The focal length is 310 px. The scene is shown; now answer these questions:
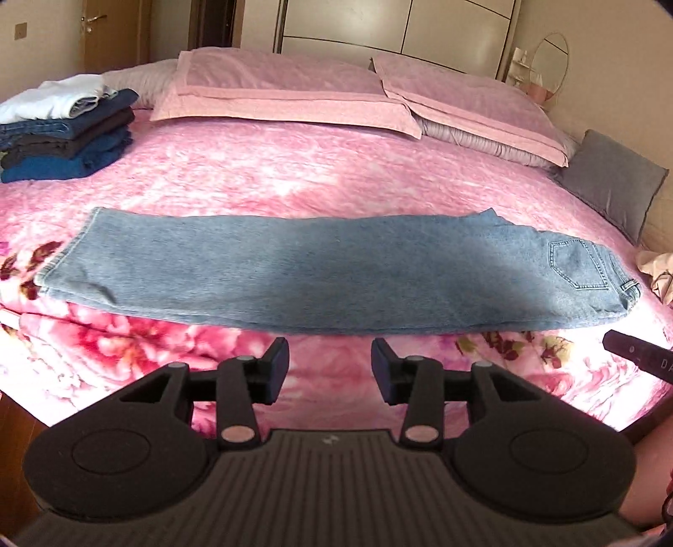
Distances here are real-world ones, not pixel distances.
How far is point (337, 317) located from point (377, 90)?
2.431 feet

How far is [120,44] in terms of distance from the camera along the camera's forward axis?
50.90 inches

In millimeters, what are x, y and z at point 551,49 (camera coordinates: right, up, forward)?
(1344, 1344, 1188)

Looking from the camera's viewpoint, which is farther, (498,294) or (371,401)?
(498,294)

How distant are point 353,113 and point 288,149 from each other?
0.813ft

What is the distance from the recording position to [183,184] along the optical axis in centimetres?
47.0

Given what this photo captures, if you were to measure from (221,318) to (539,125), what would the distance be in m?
1.16

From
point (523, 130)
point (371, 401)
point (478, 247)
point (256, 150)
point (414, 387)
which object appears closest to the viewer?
point (414, 387)

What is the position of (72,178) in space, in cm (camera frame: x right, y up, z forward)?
(-50.0, 17.3, 42.7)

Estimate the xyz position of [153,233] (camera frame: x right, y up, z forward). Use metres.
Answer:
(-0.219, 0.044, 0.339)

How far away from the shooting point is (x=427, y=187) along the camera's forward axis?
0.63 metres

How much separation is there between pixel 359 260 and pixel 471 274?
0.15m

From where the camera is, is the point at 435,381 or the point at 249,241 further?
the point at 249,241

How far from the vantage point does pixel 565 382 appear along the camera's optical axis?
279 mm

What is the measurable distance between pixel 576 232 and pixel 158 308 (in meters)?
0.89

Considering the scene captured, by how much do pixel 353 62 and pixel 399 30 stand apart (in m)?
0.41

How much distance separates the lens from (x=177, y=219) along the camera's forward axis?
0.37m

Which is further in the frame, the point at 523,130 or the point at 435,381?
the point at 523,130

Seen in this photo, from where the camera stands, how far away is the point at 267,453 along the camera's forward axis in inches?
2.10

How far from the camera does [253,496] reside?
0.04 metres

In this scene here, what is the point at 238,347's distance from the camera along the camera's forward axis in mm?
263

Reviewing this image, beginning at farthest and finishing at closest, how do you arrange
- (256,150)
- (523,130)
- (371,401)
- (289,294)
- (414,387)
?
(523,130) → (256,150) → (289,294) → (371,401) → (414,387)

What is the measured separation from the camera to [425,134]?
915 mm
